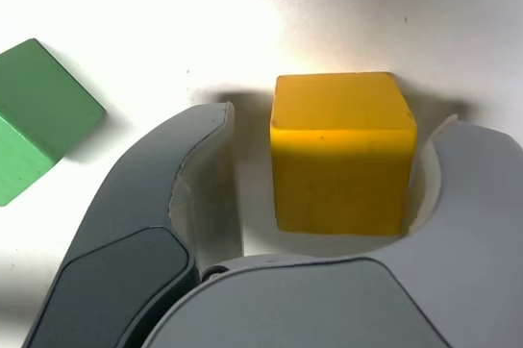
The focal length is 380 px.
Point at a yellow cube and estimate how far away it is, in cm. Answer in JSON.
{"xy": [343, 152], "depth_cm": 10.4}
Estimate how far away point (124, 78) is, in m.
0.150
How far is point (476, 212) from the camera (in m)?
0.068
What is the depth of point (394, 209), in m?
0.109
